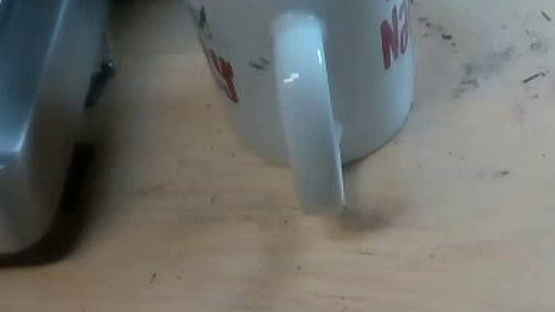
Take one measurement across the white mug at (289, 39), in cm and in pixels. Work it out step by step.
True span ≈ 7.8 cm
Edge pixels: (202, 46), (410, 30)
Apparent span = sqrt((410 - 202)^2 + (46 - 30)^2) = 209 px
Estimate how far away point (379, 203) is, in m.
0.34
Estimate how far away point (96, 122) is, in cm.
38.6
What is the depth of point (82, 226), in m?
0.35
